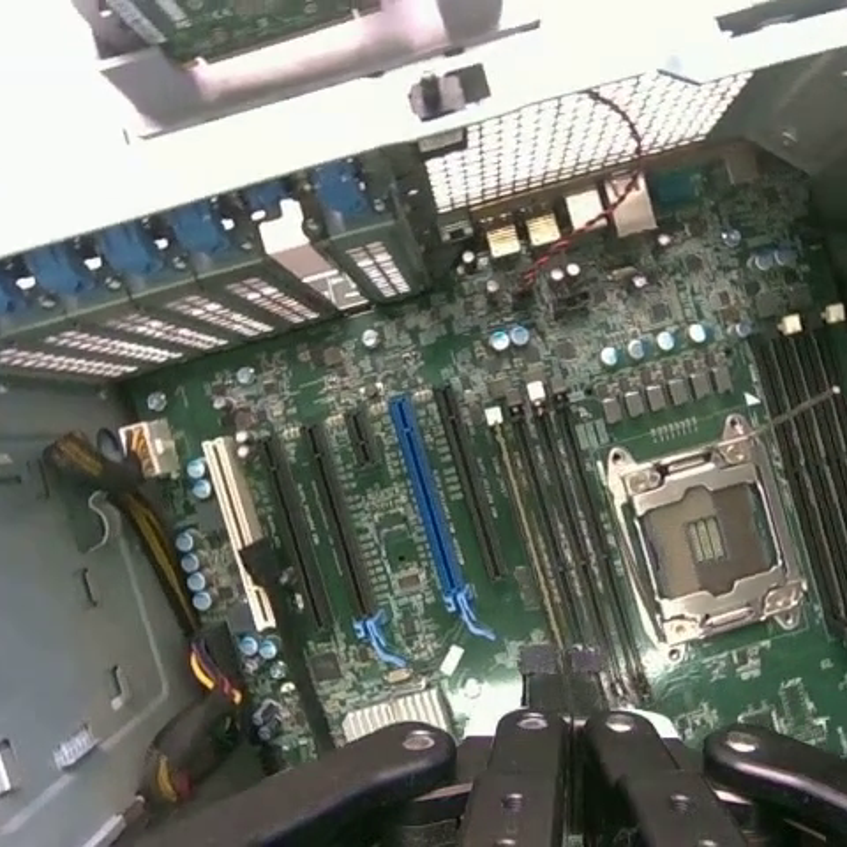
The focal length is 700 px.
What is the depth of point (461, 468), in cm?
30.5
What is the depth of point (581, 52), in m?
0.165
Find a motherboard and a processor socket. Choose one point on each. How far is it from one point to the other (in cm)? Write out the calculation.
Motherboard: pixel (599, 450), depth ≈ 31.7 cm
Processor socket: pixel (710, 547), depth ≈ 31.8 cm
Offset across the image ≈ 6.8 cm
Depth offset = 31.8 − 31.7 = 0.1 cm
Straight-line distance = √(offset across the image² + depth offset²) = √(6.8² + 0.1²) = 6.8 cm
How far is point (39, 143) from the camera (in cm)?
32.3
